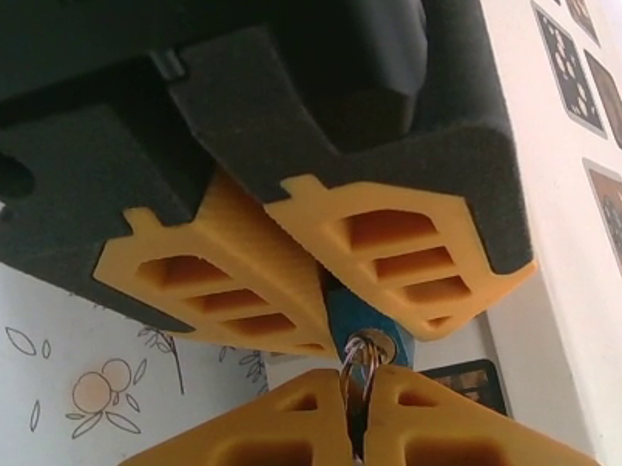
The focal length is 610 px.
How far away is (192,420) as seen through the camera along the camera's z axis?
0.179 metres

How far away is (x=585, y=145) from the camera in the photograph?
0.170 metres

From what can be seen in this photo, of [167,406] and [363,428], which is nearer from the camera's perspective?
[363,428]

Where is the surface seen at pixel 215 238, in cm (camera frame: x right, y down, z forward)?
(-1.1, 0.1, 6.9)

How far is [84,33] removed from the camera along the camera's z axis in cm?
4.3

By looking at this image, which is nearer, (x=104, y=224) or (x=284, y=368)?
(x=104, y=224)

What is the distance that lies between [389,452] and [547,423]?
0.184ft

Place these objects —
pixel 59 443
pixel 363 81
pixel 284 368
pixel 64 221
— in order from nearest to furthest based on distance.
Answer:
1. pixel 363 81
2. pixel 64 221
3. pixel 59 443
4. pixel 284 368

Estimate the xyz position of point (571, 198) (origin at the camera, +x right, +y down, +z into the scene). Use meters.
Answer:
(0.064, -0.008, 0.145)

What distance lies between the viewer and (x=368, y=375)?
0.089 metres

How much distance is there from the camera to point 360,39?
0.042 meters

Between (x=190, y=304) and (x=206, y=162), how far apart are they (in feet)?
0.091

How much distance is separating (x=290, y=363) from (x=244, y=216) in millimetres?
111

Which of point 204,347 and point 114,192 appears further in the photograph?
point 204,347

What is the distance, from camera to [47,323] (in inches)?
6.38

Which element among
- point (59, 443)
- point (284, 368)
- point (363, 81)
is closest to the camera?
point (363, 81)

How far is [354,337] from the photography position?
99 mm

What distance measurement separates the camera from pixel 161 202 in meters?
0.063

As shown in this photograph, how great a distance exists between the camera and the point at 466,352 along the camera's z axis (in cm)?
12.3

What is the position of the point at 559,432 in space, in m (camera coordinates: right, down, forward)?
(0.045, 0.036, 0.111)

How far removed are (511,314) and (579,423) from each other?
0.023m

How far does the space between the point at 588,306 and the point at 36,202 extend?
11.1 cm
